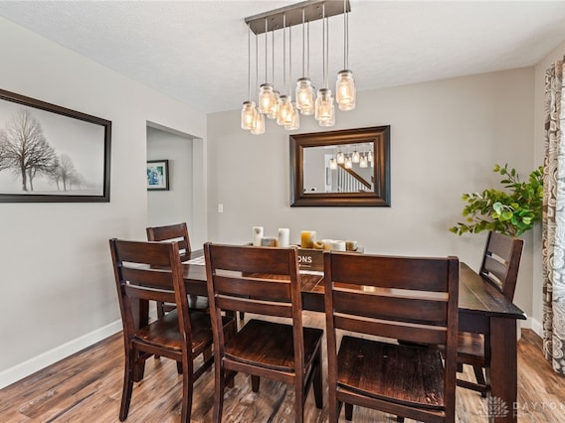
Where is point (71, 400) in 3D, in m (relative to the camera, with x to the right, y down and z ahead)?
(-1.28, 1.15, 1.73)

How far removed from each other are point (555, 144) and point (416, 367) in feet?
6.28

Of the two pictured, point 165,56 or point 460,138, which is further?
point 460,138

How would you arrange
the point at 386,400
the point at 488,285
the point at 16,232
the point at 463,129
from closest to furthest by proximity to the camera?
the point at 386,400, the point at 488,285, the point at 16,232, the point at 463,129

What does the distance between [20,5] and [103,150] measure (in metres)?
1.06

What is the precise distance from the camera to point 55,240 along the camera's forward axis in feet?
7.12

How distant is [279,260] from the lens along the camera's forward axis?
1.24m

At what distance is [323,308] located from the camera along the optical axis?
4.64 feet

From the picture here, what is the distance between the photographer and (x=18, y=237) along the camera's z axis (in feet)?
6.39

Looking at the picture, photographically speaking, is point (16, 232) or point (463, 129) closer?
point (16, 232)

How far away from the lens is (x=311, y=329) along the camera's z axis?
1.64m

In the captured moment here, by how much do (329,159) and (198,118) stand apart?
1.80 meters

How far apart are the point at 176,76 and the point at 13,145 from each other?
147cm

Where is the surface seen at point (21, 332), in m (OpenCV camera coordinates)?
(-1.81, 0.84, 1.97)

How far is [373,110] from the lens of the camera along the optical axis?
323cm

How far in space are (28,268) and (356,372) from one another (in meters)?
2.25

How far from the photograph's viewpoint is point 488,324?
3.96 ft

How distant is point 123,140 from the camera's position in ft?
9.01

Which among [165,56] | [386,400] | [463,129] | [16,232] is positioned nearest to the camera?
[386,400]

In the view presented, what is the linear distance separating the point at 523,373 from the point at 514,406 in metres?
1.30

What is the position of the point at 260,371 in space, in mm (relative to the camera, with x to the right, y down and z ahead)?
(-106, 748, 1371)

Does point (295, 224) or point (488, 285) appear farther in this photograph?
point (295, 224)

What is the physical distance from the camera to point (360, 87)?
318cm
